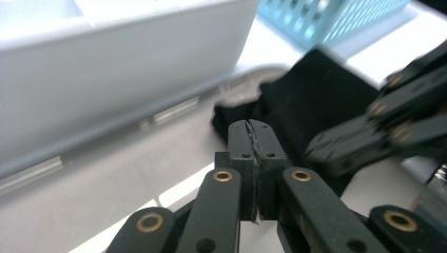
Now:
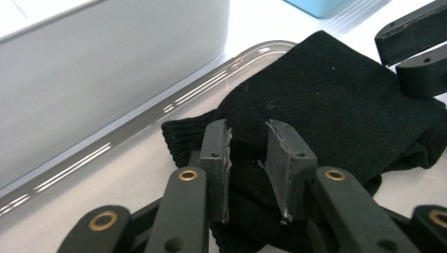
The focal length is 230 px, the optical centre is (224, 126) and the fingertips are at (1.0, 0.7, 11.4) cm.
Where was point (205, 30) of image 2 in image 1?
[230, 46]
